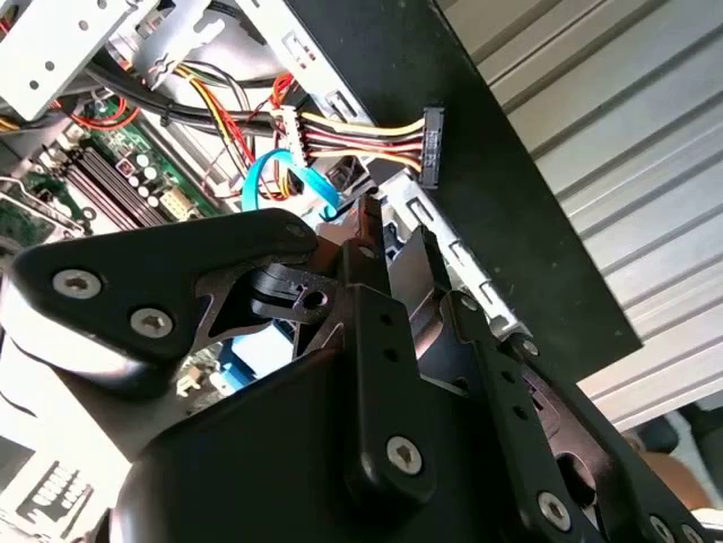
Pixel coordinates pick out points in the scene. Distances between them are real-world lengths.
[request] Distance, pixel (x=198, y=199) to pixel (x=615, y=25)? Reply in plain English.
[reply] Straight line: 0.308 meters.
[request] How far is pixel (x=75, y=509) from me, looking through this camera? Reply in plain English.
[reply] 0.373 meters, roughly.
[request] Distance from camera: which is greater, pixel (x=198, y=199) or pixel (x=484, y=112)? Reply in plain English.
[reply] It's pixel (x=198, y=199).
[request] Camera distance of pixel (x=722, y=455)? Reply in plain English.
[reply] I'd estimate 0.665 meters.
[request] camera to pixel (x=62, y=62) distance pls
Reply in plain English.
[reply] 0.155 meters or so.
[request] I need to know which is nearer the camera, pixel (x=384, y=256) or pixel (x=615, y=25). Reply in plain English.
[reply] Should be pixel (x=384, y=256).
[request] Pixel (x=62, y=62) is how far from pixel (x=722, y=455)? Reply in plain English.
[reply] I get 0.896 meters.
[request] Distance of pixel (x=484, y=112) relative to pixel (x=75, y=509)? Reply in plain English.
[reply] Around 0.442 meters.
